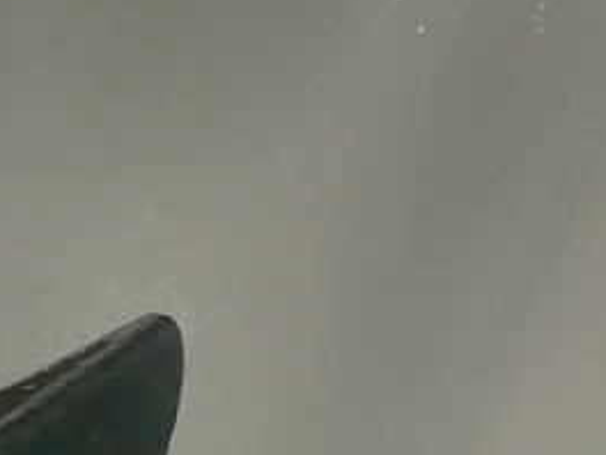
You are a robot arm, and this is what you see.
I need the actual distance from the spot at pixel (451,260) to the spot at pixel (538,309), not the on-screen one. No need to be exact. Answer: 4 cm.
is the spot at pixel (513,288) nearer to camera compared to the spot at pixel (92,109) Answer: No.
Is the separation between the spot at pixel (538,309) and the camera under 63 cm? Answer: Yes.
